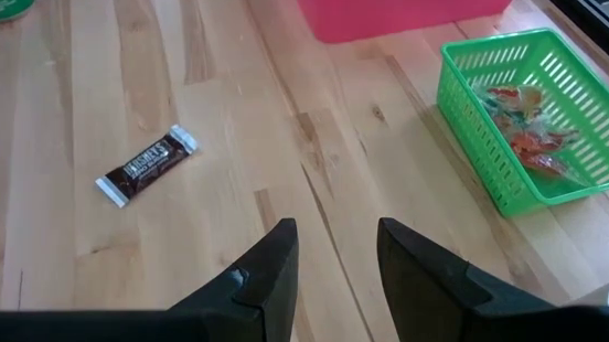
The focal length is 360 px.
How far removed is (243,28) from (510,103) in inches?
10.55

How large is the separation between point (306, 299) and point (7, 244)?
0.703ft

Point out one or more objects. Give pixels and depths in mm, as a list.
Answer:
- dark bar (147,164): 284 mm
- green basket (545,124): 306 mm

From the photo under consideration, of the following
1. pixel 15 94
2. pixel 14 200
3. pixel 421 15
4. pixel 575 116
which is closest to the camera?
pixel 14 200

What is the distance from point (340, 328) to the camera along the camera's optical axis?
0.233 m

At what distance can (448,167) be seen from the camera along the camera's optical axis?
0.300 m

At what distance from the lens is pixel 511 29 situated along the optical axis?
1.300 ft

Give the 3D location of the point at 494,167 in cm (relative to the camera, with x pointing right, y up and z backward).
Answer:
(14.2, 0.3, -26.4)

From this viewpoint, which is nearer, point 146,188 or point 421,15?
point 146,188

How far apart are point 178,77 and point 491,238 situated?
305 millimetres

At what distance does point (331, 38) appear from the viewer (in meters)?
0.369

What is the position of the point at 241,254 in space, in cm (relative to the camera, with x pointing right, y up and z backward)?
(-4.5, -5.9, -25.7)

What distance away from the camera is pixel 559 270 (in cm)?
25.5

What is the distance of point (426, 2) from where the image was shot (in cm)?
36.3

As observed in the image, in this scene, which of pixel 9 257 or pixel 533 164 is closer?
pixel 9 257

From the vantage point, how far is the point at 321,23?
1.166ft

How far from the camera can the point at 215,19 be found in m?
0.390

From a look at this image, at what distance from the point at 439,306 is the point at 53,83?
1.266ft
